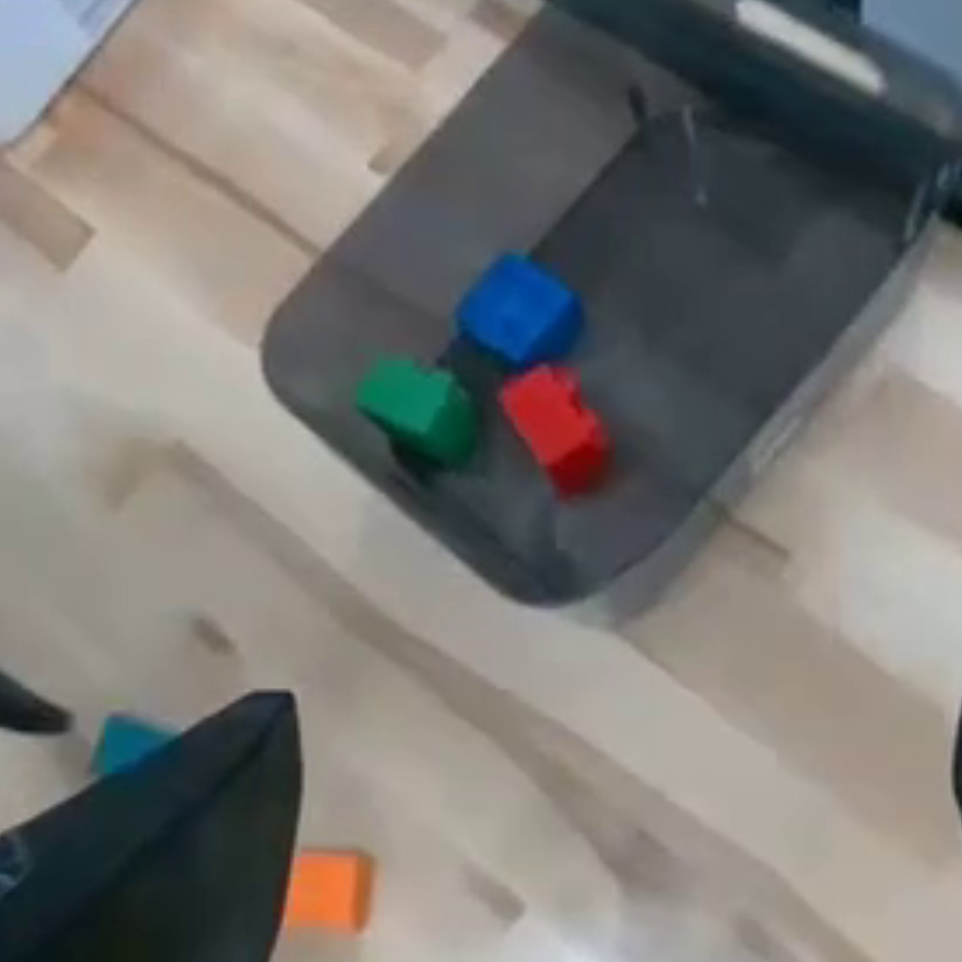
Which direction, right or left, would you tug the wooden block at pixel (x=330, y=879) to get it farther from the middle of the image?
Left.
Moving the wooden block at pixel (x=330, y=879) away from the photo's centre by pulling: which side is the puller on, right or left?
Left.
